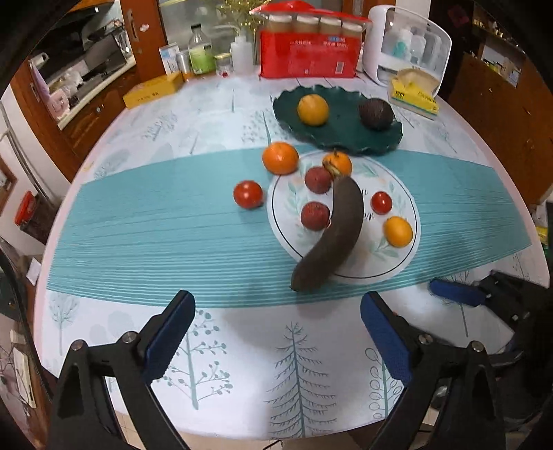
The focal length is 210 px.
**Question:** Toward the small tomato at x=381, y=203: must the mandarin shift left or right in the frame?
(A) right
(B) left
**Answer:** A

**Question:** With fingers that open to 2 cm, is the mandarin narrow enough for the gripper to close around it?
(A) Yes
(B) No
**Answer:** B

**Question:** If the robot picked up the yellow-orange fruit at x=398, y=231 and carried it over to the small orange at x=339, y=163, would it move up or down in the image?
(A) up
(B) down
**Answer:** A

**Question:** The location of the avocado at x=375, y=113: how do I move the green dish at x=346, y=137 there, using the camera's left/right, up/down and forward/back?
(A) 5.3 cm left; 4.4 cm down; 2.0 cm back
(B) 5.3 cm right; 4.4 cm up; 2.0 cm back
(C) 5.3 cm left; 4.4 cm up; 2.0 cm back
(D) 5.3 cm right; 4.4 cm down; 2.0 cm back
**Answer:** B

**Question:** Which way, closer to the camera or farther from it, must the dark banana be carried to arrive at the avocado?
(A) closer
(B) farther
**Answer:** B

